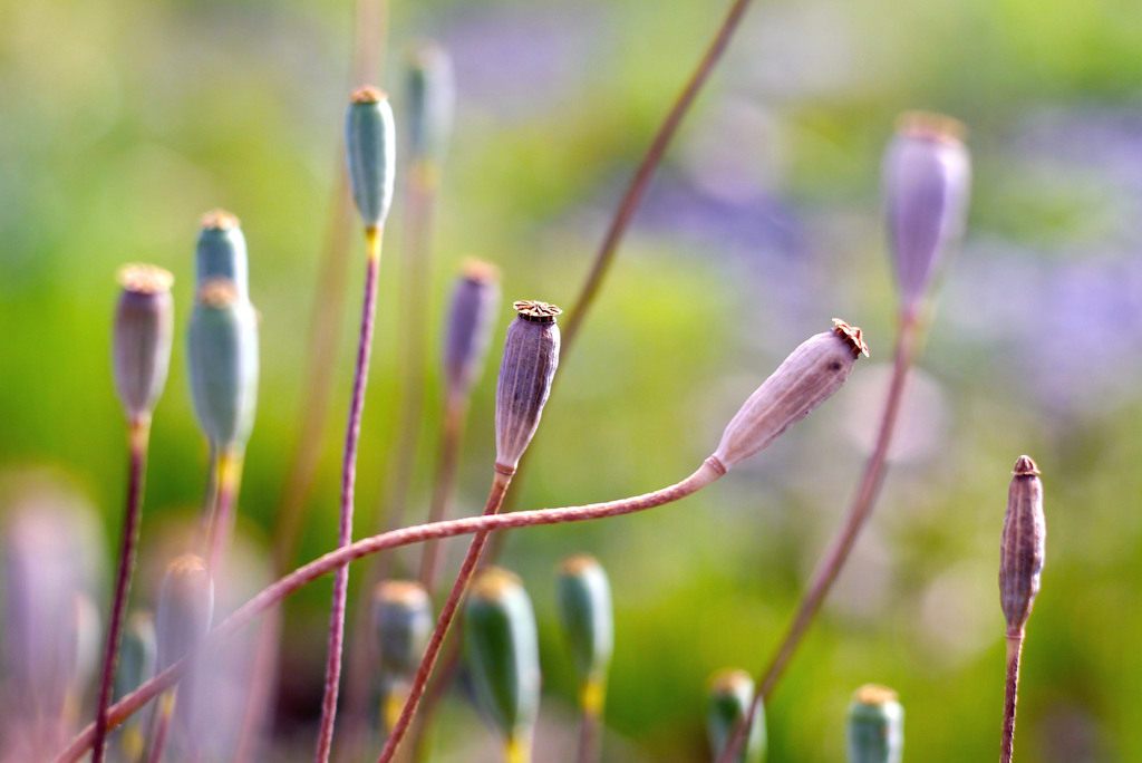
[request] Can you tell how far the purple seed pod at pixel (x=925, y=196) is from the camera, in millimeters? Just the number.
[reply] 172
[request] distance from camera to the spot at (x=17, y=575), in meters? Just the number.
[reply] 0.139
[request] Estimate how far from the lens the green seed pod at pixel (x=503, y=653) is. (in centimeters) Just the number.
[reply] 15.3
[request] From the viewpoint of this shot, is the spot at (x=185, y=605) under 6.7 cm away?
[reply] Nope.
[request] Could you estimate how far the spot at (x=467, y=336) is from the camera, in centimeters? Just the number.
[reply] 18.4
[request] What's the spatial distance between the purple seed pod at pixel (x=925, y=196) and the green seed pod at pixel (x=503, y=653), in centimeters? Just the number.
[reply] 6.7
